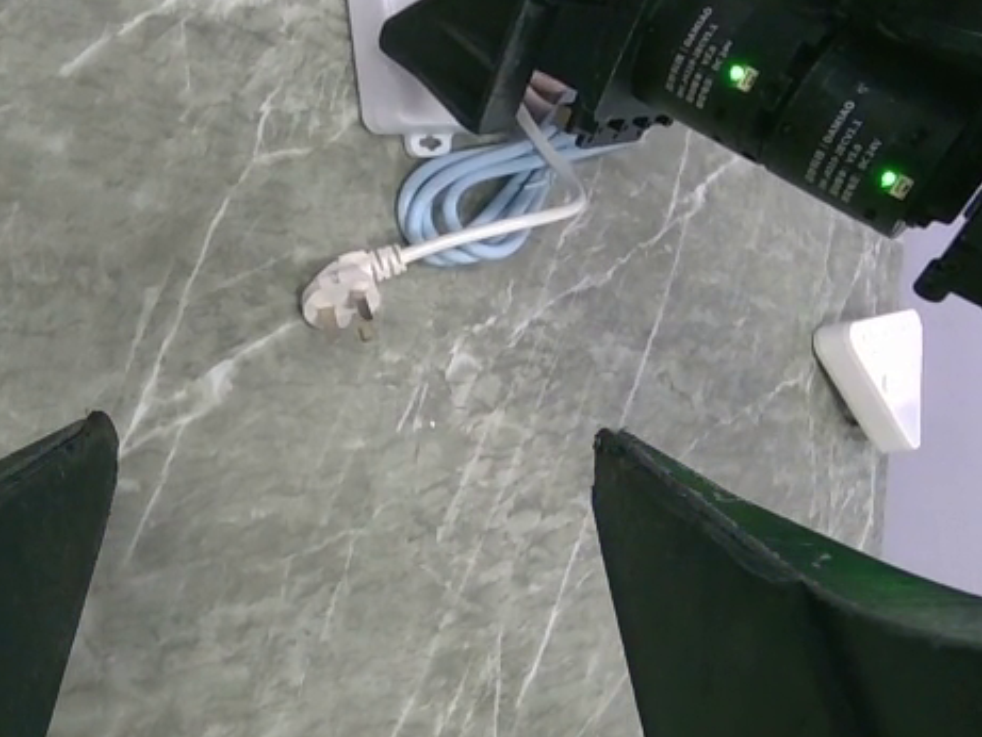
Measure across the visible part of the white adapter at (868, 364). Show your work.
True span ≈ 10.2 cm
Edges: (868, 318), (868, 437)
Span in pixels = 437 − 318 = 119 px
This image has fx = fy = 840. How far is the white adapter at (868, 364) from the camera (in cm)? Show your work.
Depth = focal length × true span ÷ span in pixels = 840 × 10.2 ÷ 119 = 72.0 cm
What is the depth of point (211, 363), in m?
0.343
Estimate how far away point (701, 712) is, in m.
0.098
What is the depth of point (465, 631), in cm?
43.5
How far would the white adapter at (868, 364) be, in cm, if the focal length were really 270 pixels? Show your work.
Depth = focal length × true span ÷ span in pixels = 270 × 10.2 ÷ 119 = 23.1 cm
